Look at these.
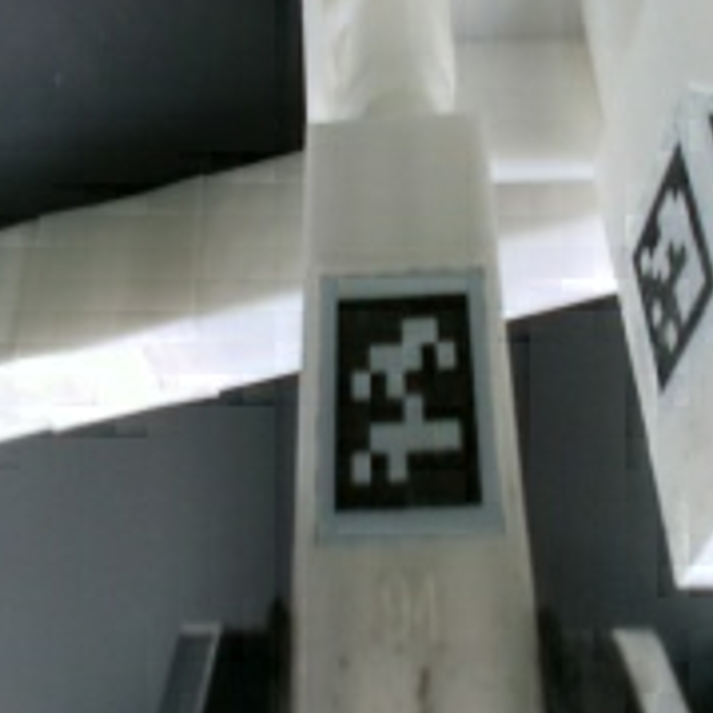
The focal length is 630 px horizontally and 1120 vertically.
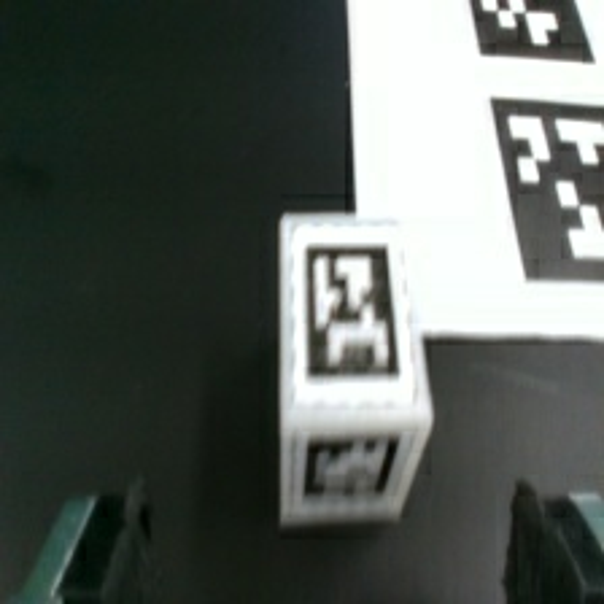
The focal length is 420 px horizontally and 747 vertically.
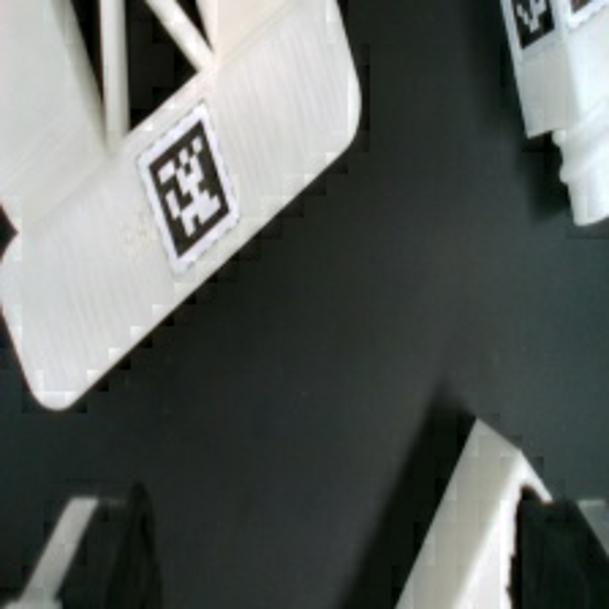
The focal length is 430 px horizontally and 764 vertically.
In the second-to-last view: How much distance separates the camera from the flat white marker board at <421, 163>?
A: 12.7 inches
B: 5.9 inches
B
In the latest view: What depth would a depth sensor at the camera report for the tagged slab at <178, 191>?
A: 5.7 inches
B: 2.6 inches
A
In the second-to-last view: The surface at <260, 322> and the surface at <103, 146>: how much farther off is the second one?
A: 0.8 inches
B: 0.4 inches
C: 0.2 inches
A
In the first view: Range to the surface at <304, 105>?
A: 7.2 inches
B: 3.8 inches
A
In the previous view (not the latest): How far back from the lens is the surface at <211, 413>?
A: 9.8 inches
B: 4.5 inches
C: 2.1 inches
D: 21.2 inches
B
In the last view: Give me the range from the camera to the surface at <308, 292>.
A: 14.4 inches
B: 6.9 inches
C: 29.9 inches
B
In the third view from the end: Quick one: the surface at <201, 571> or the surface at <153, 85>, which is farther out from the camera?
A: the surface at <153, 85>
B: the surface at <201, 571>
B
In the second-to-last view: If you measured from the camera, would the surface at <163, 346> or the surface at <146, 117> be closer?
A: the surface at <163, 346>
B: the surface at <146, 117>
A
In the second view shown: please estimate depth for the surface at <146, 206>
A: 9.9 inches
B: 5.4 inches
B
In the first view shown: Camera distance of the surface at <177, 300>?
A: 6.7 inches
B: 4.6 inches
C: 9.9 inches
A
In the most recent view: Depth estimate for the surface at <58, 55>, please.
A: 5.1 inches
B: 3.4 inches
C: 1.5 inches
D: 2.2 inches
A
